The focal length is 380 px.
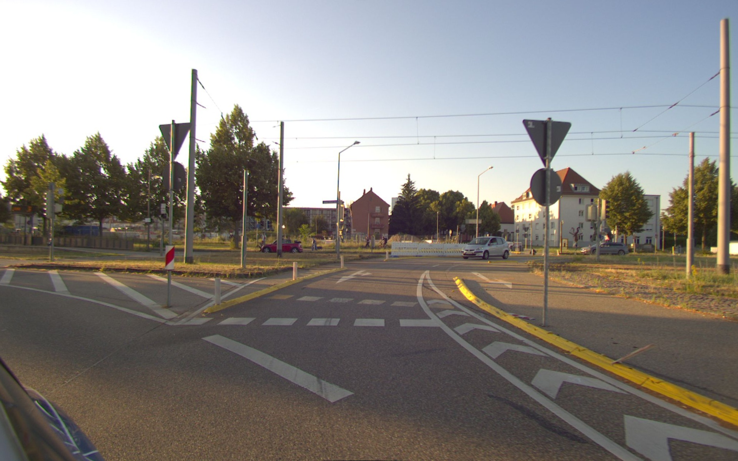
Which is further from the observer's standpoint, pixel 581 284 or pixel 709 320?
pixel 581 284

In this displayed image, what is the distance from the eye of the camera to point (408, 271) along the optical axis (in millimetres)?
16486

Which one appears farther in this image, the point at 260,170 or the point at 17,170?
the point at 17,170

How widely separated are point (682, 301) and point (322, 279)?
933cm

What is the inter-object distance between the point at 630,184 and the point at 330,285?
65666mm

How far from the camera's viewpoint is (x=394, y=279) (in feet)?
42.3

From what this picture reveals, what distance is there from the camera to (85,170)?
145ft

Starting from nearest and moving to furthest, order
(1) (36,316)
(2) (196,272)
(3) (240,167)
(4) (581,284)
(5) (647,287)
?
(1) (36,316) < (5) (647,287) < (4) (581,284) < (2) (196,272) < (3) (240,167)

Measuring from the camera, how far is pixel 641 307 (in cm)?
746

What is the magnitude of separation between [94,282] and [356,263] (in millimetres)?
12881

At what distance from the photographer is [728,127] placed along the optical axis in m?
12.8

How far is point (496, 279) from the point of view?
41.7 feet

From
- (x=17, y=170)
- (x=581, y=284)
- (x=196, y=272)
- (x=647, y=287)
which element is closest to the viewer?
(x=647, y=287)

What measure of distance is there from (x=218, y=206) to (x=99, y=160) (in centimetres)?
1860

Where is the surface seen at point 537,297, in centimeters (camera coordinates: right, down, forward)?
(398, 152, 877)

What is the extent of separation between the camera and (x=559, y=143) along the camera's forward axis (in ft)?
20.1

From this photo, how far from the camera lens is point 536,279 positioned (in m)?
12.7

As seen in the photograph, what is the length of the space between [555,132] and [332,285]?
7.14 m

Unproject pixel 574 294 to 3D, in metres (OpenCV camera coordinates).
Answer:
(5.15, 1.55, 9.35)

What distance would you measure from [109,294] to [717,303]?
44.0 ft

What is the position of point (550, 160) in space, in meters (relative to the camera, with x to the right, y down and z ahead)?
(2.95, -1.06, 6.04)

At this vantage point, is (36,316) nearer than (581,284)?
Yes

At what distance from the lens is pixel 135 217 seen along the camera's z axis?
150ft
